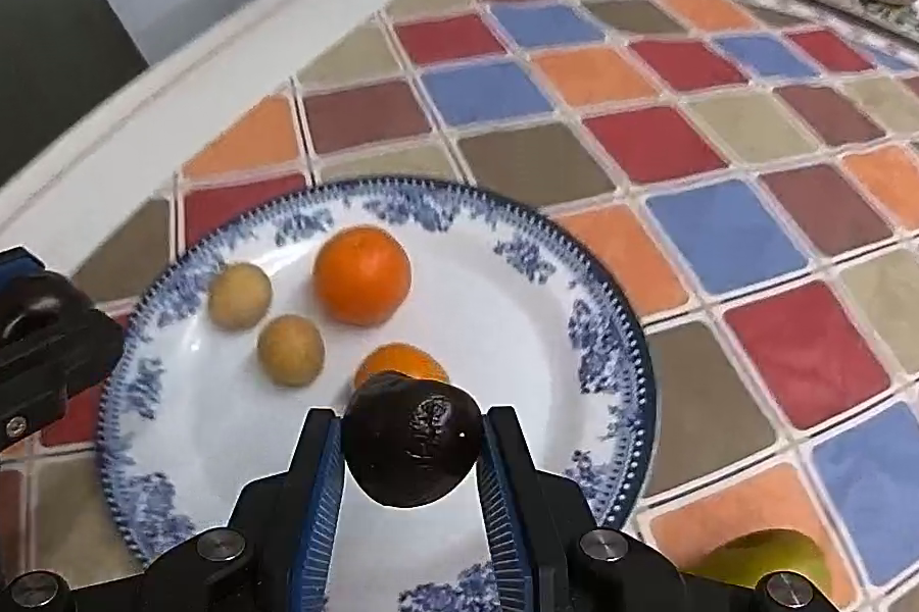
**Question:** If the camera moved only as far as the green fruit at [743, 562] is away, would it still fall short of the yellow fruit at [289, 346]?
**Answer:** yes

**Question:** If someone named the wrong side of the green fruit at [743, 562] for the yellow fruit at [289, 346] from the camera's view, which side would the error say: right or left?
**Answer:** right

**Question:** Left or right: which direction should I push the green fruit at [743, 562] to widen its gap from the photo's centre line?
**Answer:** right

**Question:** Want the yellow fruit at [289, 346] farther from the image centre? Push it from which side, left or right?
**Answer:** right

